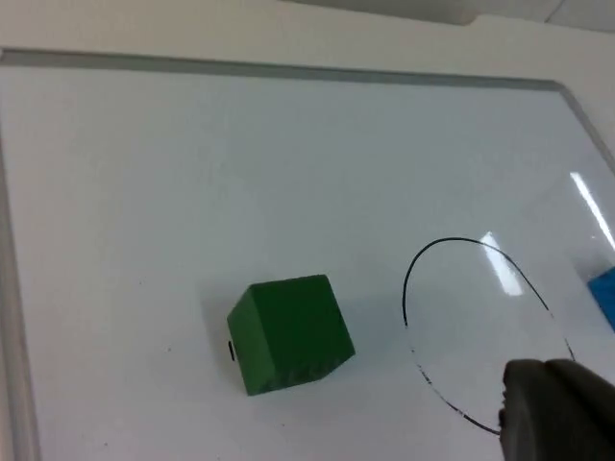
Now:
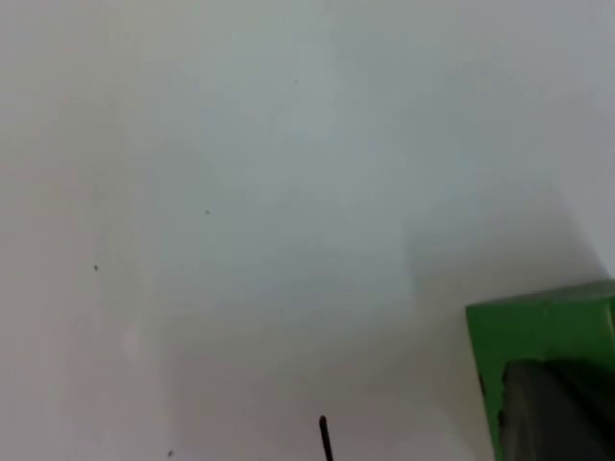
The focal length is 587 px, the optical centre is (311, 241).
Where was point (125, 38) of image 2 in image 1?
[154, 212]
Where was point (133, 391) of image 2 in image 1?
[159, 335]
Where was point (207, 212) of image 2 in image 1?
[186, 273]
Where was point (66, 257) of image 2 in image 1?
[133, 287]
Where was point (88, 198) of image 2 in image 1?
[141, 266]
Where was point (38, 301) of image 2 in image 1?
[123, 301]
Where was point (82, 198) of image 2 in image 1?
[139, 266]
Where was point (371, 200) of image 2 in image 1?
[252, 270]
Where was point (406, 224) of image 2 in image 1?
[268, 280]
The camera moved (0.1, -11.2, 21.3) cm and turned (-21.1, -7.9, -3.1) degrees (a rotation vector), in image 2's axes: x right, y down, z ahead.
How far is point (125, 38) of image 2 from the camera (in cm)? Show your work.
Match in image 1: (154, 212)
Lens distortion: small
Without the rotation = (154, 212) rotated by (21.1, 7.9, 3.1) degrees = (237, -23)
Disparity in x = 237 − 125 = 112 px
Pixels from centre = 237 − 311 = -74 px
Depth = (focal length × move right − pixels from centre × move ahead) / disparity = (587 × 0.1 − (-74) × 21.3) / 112 = (58.7 − (-1576.2)) / 112 = 1634.9 / 112 = 14.6 cm
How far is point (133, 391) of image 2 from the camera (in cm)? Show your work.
Match in image 1: (159, 335)
Lens distortion: small
Without the rotation = (159, 335) rotated by (21.1, 7.9, 3.1) degrees = (244, 110)
Disparity in y = 110 − 391 = -281 px
Pixels from centre = 110 − 241 = -131 px
Depth = (focal length × move down − pixels from centre × move ahead) / disparity = (587 × (-11.2) − (-131) × 21.3) / (-281) = (-6574.4 − (-2790.3)) / (-281) = -3784.1 / (-281) = 13.5 cm
